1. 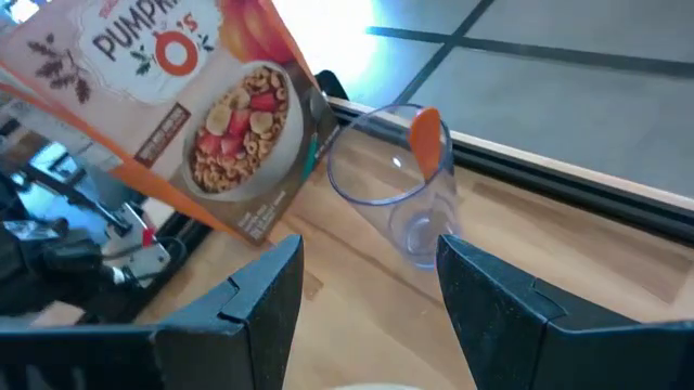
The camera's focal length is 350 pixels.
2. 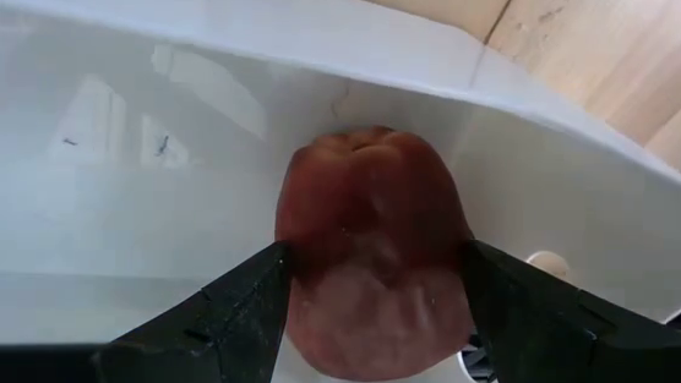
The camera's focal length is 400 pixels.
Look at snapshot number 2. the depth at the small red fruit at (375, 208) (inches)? 4
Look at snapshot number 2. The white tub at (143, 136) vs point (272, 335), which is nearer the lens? point (272, 335)
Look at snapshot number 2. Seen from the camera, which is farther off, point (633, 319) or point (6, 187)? point (6, 187)
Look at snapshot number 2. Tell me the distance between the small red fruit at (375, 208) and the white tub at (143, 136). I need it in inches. 3
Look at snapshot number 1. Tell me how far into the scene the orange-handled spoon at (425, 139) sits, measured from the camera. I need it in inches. 7
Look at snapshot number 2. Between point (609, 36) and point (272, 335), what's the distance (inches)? 5
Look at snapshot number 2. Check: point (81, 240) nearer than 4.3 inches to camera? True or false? False.
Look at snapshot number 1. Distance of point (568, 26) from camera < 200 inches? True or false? True.
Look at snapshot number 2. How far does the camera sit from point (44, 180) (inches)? 5
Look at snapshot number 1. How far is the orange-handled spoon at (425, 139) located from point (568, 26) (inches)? 72
